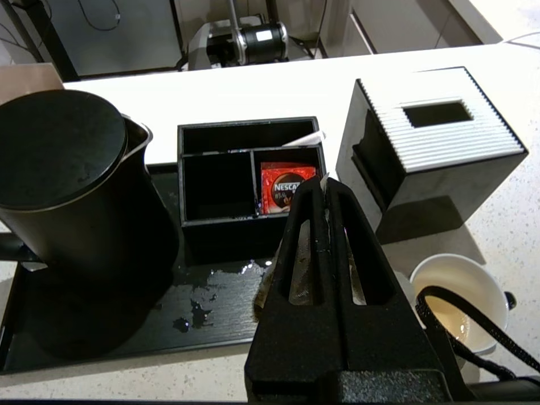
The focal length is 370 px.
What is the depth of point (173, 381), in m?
0.362
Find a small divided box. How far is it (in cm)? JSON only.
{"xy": [231, 232], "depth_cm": 40.5}
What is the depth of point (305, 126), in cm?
44.6
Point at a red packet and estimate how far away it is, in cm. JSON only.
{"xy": [284, 175], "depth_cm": 43.6}
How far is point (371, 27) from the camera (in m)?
1.296
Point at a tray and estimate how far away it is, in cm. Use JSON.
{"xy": [61, 329], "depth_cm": 37.5}
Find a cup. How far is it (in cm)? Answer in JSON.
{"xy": [449, 271], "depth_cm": 36.0}
